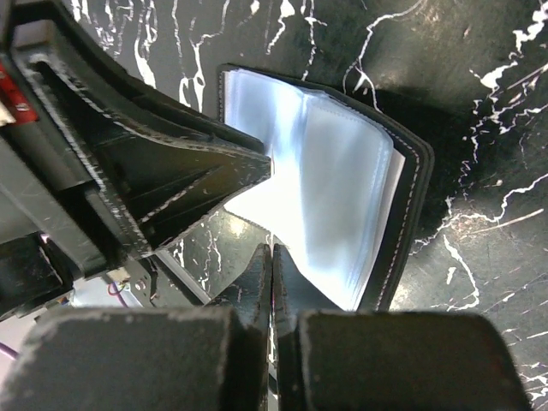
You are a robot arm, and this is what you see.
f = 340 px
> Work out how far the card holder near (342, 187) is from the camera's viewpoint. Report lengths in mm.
about 151 millimeters
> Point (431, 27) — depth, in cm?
about 12.7 centimeters
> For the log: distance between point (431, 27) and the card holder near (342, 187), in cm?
about 7.1 centimeters
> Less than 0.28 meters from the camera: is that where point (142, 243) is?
yes
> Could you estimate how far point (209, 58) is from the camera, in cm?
about 20.7 centimeters
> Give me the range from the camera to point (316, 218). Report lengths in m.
about 0.172 meters
